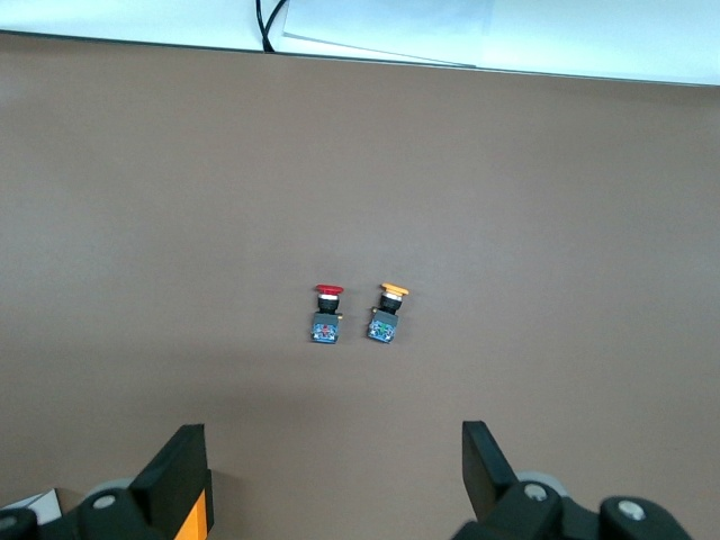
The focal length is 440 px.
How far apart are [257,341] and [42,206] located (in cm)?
36.1

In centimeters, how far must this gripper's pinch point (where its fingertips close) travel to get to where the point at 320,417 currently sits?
46.8

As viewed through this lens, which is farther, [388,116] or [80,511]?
[388,116]

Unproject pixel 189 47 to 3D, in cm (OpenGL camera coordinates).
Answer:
(-25.3, 32.7, -63.0)

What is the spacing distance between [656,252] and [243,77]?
656 millimetres

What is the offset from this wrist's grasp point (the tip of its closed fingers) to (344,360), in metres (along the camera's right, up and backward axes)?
(-0.014, -0.065, -0.448)

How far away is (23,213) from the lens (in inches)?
24.00

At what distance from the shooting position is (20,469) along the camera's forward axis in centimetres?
59.1

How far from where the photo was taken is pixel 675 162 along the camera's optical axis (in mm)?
641

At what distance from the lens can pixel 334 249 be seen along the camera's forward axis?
62.0 cm

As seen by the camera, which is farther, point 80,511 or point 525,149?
point 525,149

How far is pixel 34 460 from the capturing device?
0.59m

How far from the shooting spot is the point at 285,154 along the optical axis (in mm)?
625

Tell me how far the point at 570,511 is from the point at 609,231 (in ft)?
2.06

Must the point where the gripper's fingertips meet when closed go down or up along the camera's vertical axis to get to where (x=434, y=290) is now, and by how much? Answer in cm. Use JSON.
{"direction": "up", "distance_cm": 3.3}

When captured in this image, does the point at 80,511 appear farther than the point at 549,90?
No

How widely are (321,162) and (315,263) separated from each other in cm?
14.6

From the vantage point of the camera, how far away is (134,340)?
605mm

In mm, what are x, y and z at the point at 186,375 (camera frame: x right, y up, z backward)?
(-246, -144, -604)

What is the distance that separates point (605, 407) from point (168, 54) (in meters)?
0.81

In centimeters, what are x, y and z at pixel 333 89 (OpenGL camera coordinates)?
(-4.3, 26.6, -63.3)

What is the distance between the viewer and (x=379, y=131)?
63.1 cm

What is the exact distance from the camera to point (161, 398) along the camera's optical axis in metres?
0.60

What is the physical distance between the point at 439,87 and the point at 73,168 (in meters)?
0.54

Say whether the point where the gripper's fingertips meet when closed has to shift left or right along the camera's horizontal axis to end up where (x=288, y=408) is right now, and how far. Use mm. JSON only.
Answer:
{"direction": "left", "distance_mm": 93}
